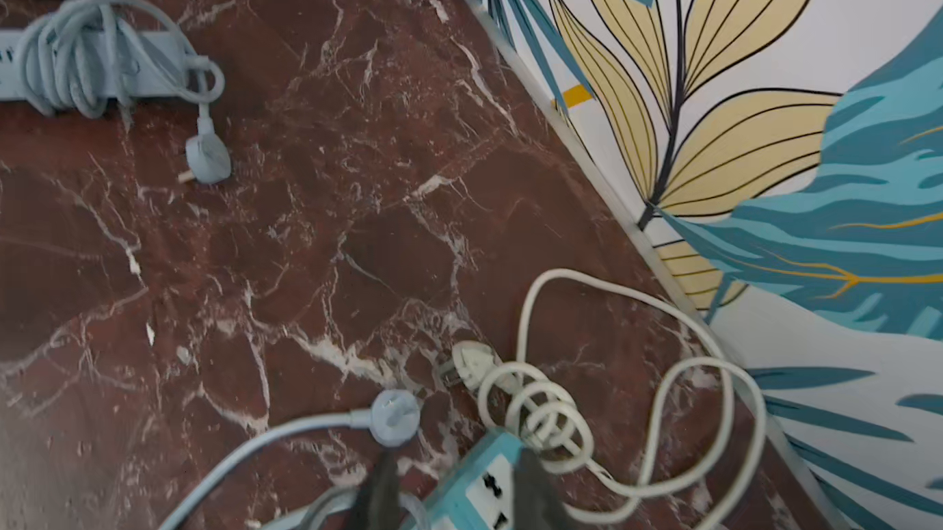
Measured across, the round plug comes to 1.5 inches.
The round plug appears at a camera distance of 13.1 inches.
